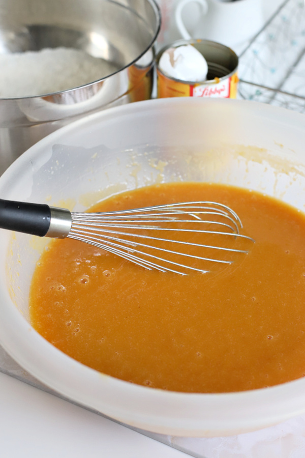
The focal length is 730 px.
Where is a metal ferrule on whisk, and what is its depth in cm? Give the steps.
Pixel: (59, 223)
Endpoints: (57, 238), (62, 208)
Span in the image = √((62 - 57)² + (238 - 208)²) = 30 px
Actual span ≈ 2.2 cm
Distance from the camera = focal length · actual span / span in the image = 730 · 2.2 / 30 = 53.5 cm
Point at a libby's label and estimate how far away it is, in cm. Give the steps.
Pixel: (197, 88)
Endpoints: (158, 87), (236, 88)
Span in the image = √((236 - 158)² + (88 - 87)²) = 78 px
Actual span ≈ 7.3 cm
Distance from the camera = focal length · actual span / span in the image = 730 · 7.3 / 78 = 68.3 cm
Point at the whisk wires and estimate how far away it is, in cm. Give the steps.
Pixel: (165, 234)
Endpoints: (70, 231), (253, 240)
Span in the image = √((253 - 70)² + (240 - 231)²) = 183 px
Actual span ≈ 16.0 cm
Distance from the camera = focal length · actual span / span in the image = 730 · 16.0 / 183 = 63.8 cm
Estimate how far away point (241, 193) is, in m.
0.69
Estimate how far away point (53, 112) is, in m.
0.62
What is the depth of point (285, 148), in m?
0.66
